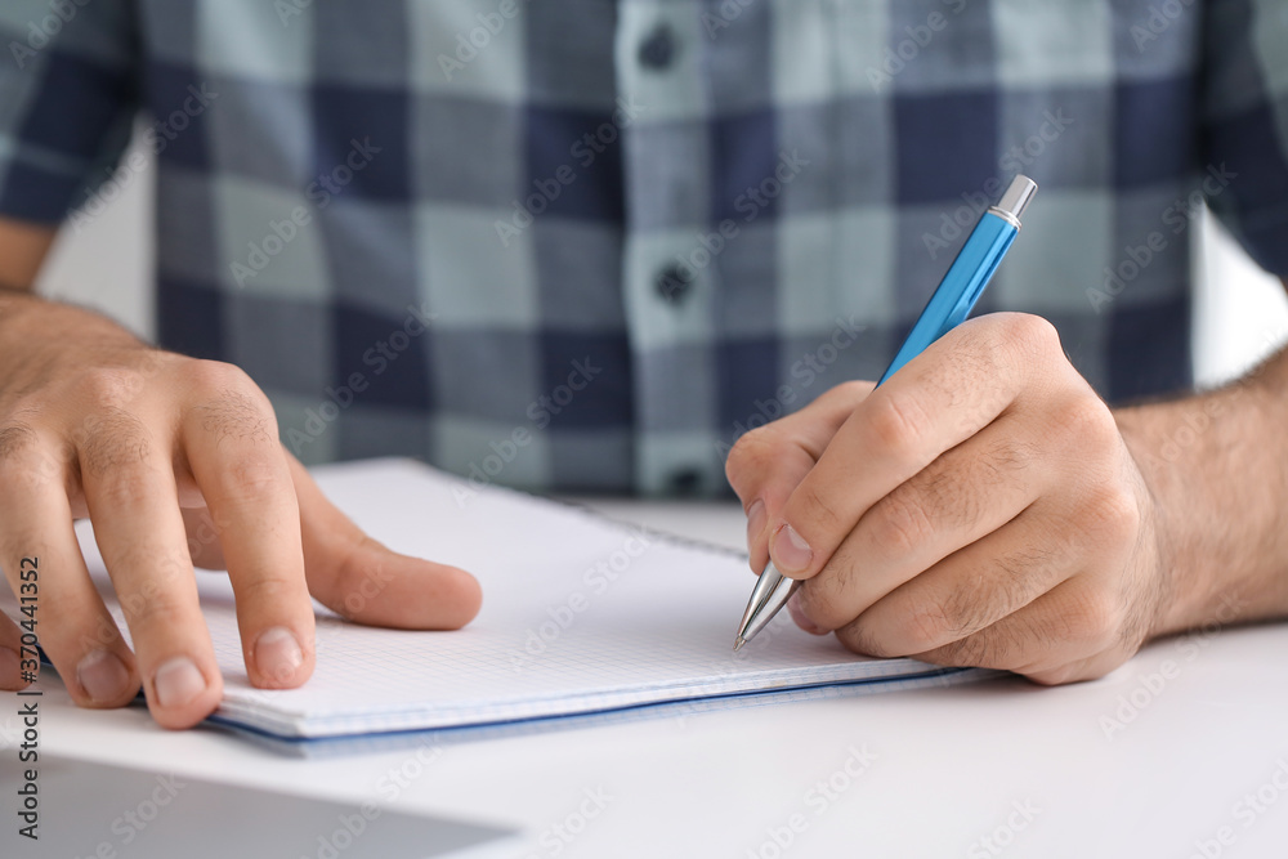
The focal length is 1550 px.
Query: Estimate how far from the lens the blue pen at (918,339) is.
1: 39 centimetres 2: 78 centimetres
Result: 1: 39 centimetres
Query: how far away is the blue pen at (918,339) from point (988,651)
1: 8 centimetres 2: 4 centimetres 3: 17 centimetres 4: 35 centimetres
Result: 1: 8 centimetres
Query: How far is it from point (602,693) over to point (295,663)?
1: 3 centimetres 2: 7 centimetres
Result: 2: 7 centimetres
